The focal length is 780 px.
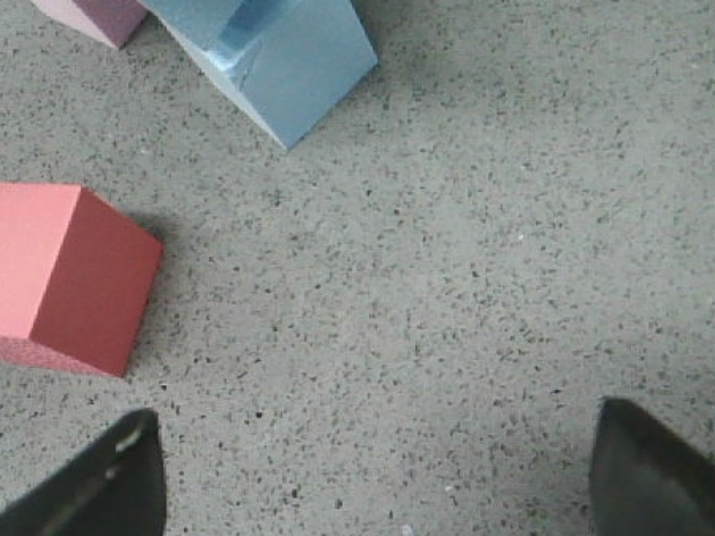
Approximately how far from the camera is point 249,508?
0.299 m

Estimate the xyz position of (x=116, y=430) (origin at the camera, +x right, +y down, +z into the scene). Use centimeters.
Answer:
(-3.2, 2.1, 10.4)

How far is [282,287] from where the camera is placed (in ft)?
1.080

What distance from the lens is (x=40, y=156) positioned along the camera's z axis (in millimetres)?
399

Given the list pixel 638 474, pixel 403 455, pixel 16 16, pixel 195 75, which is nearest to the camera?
pixel 638 474

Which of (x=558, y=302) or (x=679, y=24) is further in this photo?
(x=679, y=24)

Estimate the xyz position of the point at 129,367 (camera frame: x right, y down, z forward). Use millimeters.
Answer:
(-97, 42, 338)

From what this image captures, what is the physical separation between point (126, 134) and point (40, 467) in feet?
0.523

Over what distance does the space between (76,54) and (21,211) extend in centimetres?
14.5

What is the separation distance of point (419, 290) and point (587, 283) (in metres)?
0.065

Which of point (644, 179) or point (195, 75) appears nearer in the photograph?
point (644, 179)

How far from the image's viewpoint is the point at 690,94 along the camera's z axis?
1.005 ft

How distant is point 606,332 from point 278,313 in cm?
13.1

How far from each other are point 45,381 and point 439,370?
0.576 ft

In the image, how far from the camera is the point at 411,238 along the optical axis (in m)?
0.320

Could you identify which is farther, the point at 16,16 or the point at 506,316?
the point at 16,16

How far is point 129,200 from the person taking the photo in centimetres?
37.1

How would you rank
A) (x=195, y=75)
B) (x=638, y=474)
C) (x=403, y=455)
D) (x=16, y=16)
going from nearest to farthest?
(x=638, y=474), (x=403, y=455), (x=195, y=75), (x=16, y=16)

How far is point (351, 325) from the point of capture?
0.314 meters

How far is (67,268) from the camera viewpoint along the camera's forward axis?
29.9cm

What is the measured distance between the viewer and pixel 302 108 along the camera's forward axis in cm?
34.2

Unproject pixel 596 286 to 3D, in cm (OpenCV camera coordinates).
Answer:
(8.9, 0.7, 28.9)

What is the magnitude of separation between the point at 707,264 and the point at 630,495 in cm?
20.4
